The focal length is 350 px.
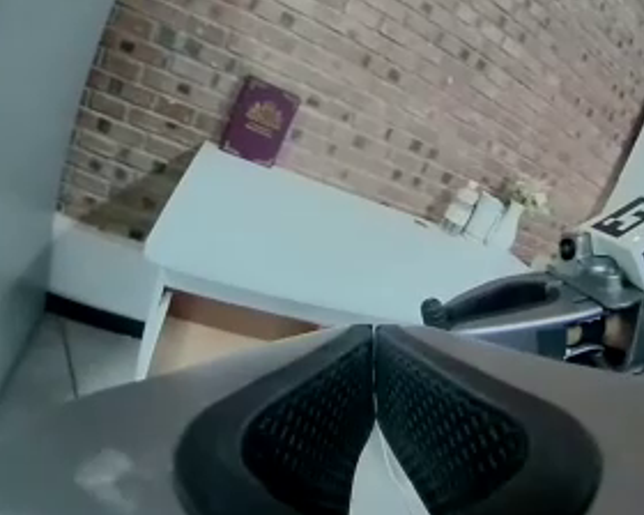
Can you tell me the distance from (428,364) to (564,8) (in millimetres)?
1504

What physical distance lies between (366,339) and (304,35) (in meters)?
0.950

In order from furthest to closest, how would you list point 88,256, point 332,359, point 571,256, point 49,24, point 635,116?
point 635,116 > point 88,256 > point 49,24 > point 571,256 > point 332,359

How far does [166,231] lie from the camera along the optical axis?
513 mm

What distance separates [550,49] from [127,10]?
1.424 metres

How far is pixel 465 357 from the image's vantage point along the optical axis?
8.6cm

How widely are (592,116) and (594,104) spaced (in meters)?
0.054

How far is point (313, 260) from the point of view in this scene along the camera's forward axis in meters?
0.653

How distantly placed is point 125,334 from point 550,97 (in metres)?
1.791

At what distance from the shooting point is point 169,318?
26.16 inches

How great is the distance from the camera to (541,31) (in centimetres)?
92.3

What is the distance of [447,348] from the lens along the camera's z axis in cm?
9.2

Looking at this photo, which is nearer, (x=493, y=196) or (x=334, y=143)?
(x=334, y=143)

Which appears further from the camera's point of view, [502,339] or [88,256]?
[88,256]

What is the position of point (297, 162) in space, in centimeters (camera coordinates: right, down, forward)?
(-7.7, -28.5, 102.7)

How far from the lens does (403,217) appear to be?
114.7cm

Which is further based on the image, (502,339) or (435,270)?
(435,270)

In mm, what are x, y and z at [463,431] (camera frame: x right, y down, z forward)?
(30, 40, 74)

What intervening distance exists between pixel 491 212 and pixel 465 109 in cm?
38.9

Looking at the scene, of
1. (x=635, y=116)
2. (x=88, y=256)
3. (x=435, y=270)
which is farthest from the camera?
(x=635, y=116)

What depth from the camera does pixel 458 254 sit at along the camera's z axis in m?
1.041

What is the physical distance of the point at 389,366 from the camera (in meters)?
0.105

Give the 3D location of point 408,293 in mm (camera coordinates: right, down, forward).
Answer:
(169, 75, 695)
